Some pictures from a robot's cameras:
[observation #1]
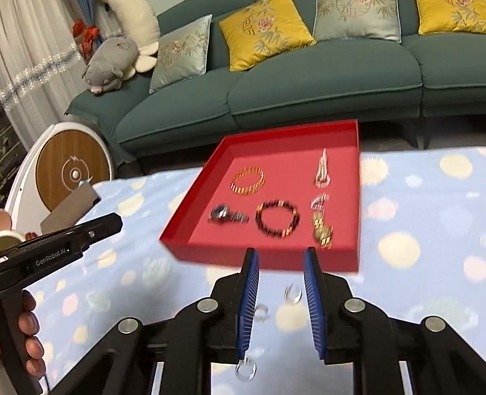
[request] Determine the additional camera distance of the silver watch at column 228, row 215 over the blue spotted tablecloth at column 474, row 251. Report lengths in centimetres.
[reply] 17.9 cm
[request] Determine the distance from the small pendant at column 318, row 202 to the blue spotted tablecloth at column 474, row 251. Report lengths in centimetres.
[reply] 21.0 cm
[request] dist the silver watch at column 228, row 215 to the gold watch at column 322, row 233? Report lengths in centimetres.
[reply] 14.0 cm
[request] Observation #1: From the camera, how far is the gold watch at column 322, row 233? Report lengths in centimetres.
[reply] 29.3 cm
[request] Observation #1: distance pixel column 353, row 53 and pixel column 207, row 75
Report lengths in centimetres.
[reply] 69.3 cm
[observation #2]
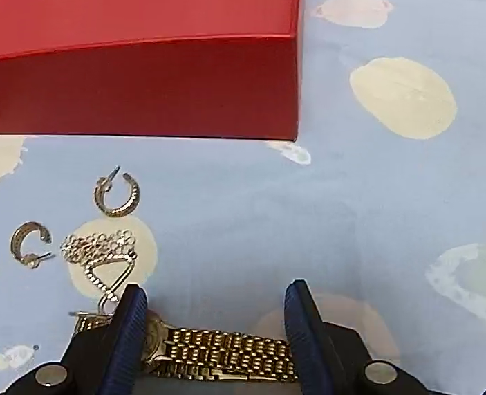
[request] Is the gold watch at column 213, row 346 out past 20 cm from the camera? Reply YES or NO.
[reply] NO
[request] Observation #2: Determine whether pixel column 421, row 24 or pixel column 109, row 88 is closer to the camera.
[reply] pixel column 109, row 88
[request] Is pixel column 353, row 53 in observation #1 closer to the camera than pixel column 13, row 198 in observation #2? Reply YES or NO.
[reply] NO
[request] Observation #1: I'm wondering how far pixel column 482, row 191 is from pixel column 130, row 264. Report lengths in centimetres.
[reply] 52.3 cm
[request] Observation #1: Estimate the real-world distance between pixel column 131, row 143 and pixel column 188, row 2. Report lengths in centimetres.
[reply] 99.4 cm
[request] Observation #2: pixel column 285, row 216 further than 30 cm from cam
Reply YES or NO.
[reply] NO
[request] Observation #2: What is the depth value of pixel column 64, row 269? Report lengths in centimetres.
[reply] 14.3 cm
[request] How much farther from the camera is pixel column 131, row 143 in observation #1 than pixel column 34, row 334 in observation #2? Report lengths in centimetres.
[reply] 113.4 cm
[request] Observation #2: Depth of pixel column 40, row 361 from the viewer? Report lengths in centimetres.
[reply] 12.5 cm
